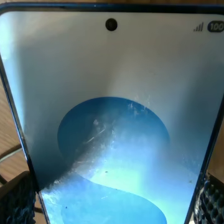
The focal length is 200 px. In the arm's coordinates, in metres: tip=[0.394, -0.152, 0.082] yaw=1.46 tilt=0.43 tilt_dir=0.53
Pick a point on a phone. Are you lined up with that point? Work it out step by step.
Phone: at (116, 93)
Going straight down, the gripper lands at: (116, 183)
Error right in the picture ≈ 0.002 m
Error up in the picture ≈ 0.048 m
Picture right, in the arm's axes = (cos(yaw), sin(yaw)) = (cos(1.46), sin(1.46)) = (0.111, 0.994)
Picture up, in the arm's axes = (-sin(yaw), cos(yaw)) = (-0.994, 0.111)
Move = error right · picture right + error up · picture up = 0.002 · (0.111, 0.994) + 0.048 · (-0.994, 0.111) = (-0.047, 0.007) m
Target = tip + move = (0.394, -0.152) + (-0.047, 0.007) = (0.347, -0.145) m
Length of the move = √((-0.047)² + 0.007²) = 0.048 m
Lined up (within 0.02 m)? 0.048 ≥ 0.02, so no
